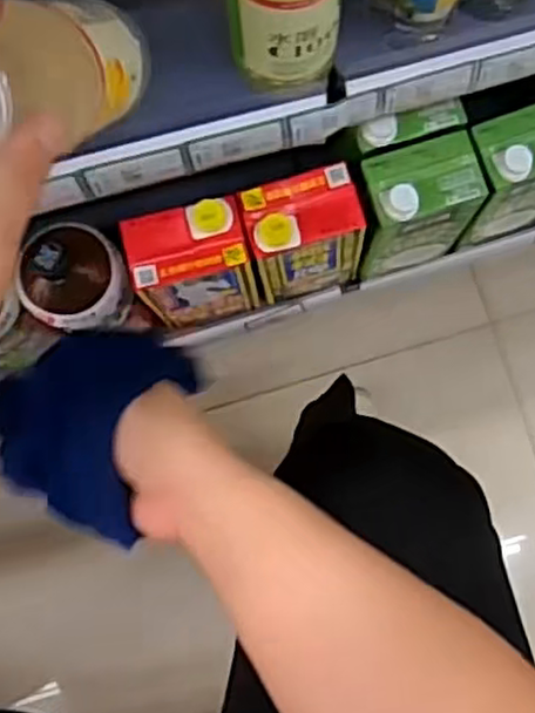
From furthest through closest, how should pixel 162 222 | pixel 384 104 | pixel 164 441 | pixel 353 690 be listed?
1. pixel 162 222
2. pixel 384 104
3. pixel 164 441
4. pixel 353 690

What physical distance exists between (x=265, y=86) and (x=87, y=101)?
0.187m

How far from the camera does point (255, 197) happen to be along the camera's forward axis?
2.139 ft

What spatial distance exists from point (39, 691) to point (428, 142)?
75.4 centimetres

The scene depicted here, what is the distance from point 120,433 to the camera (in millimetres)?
427

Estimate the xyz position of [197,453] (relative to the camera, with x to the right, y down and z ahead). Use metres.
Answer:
(-0.034, 0.048, 0.415)

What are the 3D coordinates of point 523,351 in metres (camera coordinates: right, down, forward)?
(0.328, -0.007, 1.014)

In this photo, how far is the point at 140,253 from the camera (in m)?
0.647

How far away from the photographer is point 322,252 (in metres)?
0.697

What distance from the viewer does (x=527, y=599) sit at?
2.949 feet

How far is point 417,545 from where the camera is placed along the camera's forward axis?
46.2 centimetres

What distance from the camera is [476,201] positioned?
661 millimetres

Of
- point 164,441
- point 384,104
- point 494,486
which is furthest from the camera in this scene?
point 494,486

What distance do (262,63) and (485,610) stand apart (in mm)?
330

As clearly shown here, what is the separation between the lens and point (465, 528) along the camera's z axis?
18.95 inches

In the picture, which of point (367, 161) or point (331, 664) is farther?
point (367, 161)

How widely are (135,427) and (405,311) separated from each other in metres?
0.595

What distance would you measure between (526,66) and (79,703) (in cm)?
85.0

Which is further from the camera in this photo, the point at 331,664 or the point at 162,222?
the point at 162,222

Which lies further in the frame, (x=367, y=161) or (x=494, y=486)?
(x=494, y=486)

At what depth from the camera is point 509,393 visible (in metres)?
0.929

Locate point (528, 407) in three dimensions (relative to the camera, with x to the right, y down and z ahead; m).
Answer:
(0.334, 0.065, 1.014)

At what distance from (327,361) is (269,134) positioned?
471 mm
